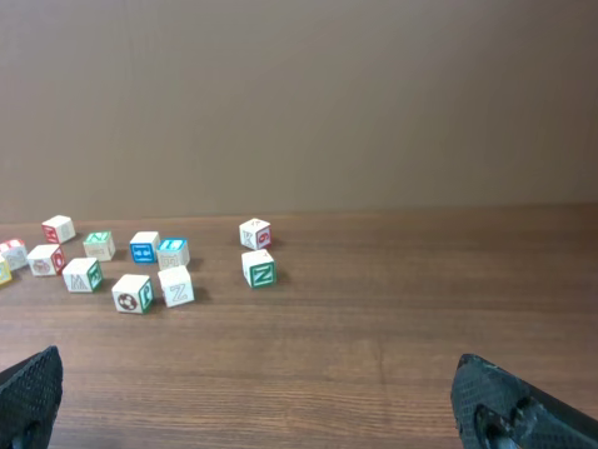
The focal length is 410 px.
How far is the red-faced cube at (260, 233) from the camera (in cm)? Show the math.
Actual span ≈ 4.1 cm
Edge pixels: (240, 236), (271, 232)
Span in pixels = √((271 - 240)² + (236 - 232)²) = 31 px
Distance from the camera = focal length × actual span / span in pixels = 410 × 4.1 / 31 = 54.2 cm
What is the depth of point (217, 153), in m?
0.608
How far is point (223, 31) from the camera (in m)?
0.532
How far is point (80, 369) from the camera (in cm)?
36.0
